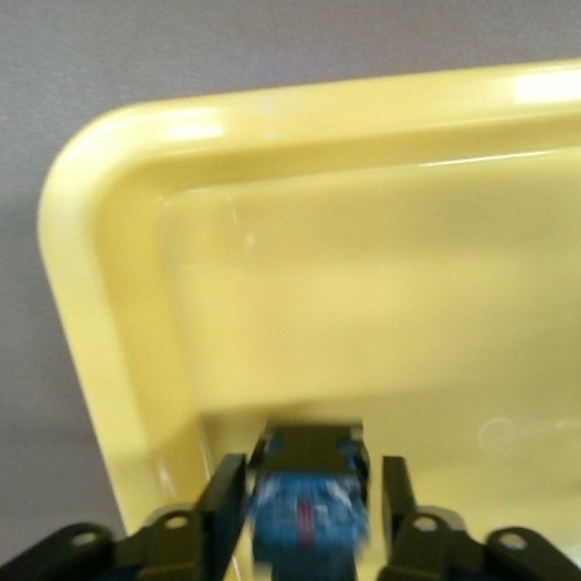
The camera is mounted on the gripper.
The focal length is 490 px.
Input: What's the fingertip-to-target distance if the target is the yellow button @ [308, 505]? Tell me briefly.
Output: Right now, the yellow button @ [308, 505] is 0.024m from the gripper tips.
